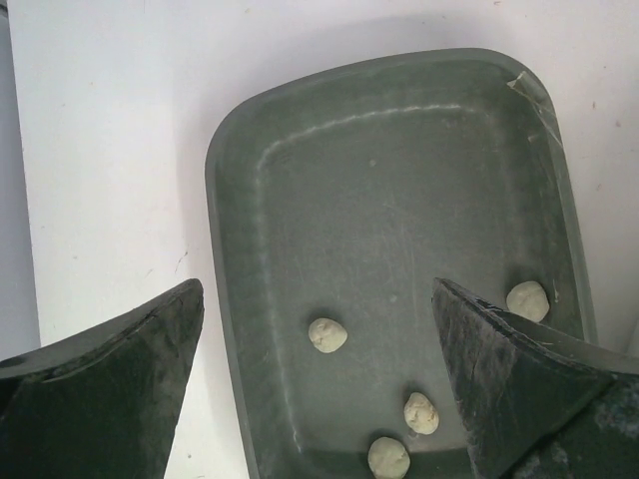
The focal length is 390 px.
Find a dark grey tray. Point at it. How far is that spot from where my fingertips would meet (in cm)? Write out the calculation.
Where the fingertips would meet: at (316, 288), depth ~ 14.9 cm
Dark grey tray: at (366, 180), depth ~ 33.9 cm
Ahead = object depth - fingertip depth = 33.9 - 14.9 = 19.0 cm
Right of the fingertips ~ 4.1 cm
Down from the fingertips ~ -7.1 cm
Distance = sqrt(ahead**2 + right**2 + down**2) = sqrt(19.0**2 + 4.1**2 + (-7.1)**2) = 20.7 cm
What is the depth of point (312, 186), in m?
0.348
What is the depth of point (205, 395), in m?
0.372
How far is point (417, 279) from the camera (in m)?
0.332
